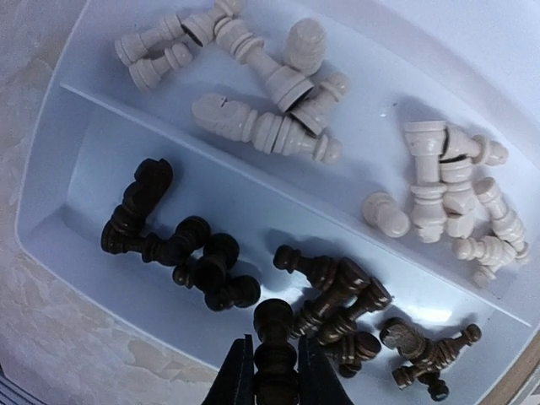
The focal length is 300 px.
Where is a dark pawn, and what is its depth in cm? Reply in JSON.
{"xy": [240, 291], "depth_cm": 13.0}
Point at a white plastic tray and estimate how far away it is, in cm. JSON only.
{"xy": [411, 69], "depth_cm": 11.8}
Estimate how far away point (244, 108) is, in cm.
11.3
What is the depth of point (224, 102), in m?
0.116
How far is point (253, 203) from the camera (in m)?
0.135
